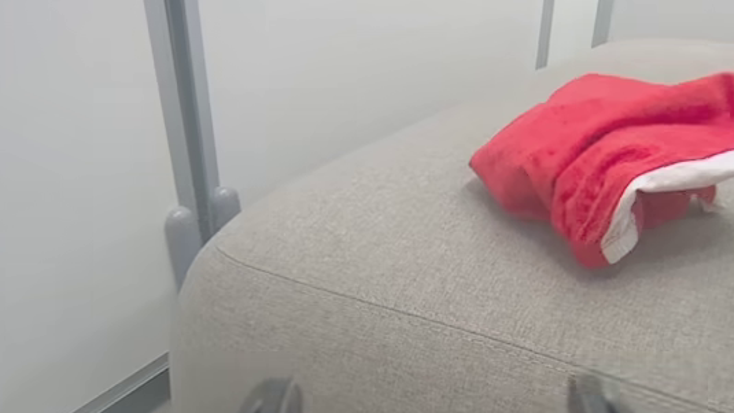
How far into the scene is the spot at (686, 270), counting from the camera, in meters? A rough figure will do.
0.36 meters
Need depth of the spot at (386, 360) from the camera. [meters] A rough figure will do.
0.38 meters
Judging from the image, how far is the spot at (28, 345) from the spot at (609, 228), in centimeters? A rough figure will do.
56 centimeters
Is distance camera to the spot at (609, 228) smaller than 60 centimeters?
yes
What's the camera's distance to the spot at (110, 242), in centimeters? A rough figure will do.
72 centimeters
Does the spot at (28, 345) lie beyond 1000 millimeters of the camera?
no
